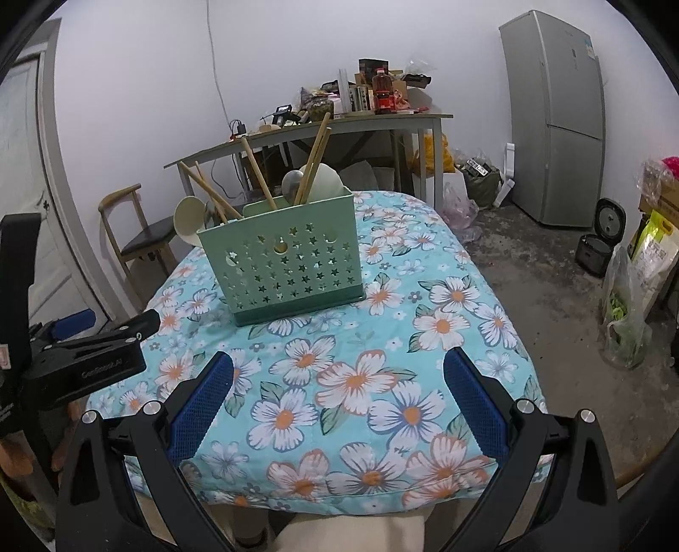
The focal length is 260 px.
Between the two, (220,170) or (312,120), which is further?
(220,170)

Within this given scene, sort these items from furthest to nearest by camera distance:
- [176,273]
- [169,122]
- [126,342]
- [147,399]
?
[169,122], [176,273], [147,399], [126,342]

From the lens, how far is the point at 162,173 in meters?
1.39

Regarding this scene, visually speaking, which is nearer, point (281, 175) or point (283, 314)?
point (283, 314)

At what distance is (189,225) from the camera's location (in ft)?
0.91

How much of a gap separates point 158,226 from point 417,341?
1470mm

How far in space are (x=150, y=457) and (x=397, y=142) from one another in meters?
1.96

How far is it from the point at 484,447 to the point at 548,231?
201.8 centimetres

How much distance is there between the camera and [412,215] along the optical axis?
1.744ft

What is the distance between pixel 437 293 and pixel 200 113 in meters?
2.33

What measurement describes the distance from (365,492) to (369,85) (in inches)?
74.81

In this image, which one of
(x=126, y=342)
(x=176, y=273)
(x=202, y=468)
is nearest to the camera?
(x=126, y=342)

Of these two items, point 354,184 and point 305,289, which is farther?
point 354,184

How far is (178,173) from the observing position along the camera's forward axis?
5.032 feet

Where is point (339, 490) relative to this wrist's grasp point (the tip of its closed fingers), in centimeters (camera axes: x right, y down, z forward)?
(0.2, 13.6, 3.6)

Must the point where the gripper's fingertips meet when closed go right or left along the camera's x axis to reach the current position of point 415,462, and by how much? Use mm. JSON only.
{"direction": "right", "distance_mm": 64}

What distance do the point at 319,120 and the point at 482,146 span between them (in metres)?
1.52

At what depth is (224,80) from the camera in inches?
68.09

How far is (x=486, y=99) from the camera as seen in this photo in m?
1.50

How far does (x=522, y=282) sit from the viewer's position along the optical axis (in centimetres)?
103.5

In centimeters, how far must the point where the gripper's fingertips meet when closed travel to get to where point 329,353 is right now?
15.1

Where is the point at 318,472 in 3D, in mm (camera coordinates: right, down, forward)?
(-15, 159, 174)

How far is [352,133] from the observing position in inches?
64.40

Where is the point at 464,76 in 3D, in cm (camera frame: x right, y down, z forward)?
(102.7, -164.4, 143.0)

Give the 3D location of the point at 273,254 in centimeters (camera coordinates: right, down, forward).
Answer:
(-7.3, -3.0, 29.5)

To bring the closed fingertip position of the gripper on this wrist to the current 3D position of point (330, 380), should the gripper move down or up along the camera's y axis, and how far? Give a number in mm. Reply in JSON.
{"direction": "down", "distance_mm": 62}

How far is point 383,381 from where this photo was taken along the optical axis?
0.773 feet
